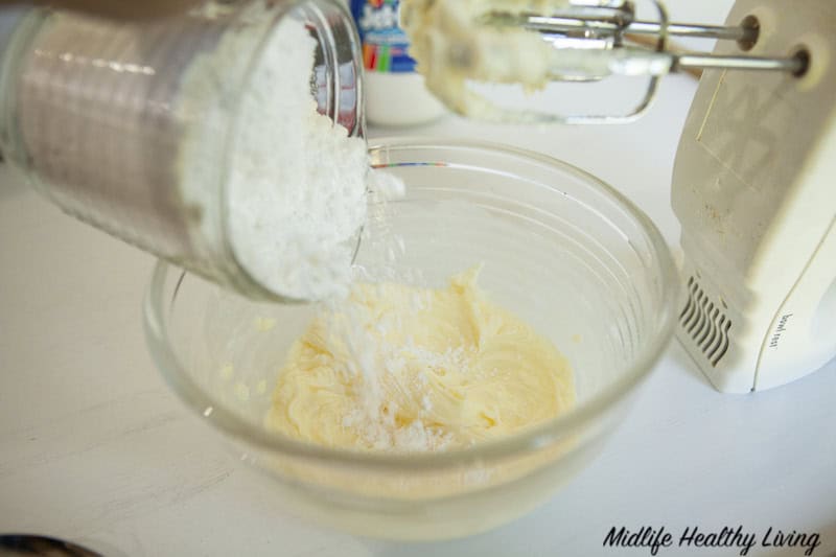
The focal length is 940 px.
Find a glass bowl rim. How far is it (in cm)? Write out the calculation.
Location: (453, 455)
Edge pixels: (177, 392), (674, 308)
Apparent size = √((674 - 177)² + (392 - 308)²) = 504 px
Physical size ≈ 18.4 cm
Depth = focal length · physical size / apparent size = 940 · 18.4 / 504 = 34.3 cm
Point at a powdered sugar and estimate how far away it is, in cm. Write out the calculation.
Location: (279, 168)
Edge pixels: (254, 16), (312, 298)
Apparent size = √((312 - 254)² + (298 - 16)²) = 288 px
Physical size ≈ 11.2 cm
Depth = focal length · physical size / apparent size = 940 · 11.2 / 288 = 36.6 cm
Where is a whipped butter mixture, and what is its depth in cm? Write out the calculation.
Location: (418, 372)
Edge pixels: (278, 380), (566, 364)
Apparent size = √((566 - 278)² + (380 - 364)²) = 288 px
Physical size ≈ 13.6 cm
Depth = focal length · physical size / apparent size = 940 · 13.6 / 288 = 44.4 cm
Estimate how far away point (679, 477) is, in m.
0.42
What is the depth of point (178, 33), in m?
0.33
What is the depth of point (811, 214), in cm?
39.8
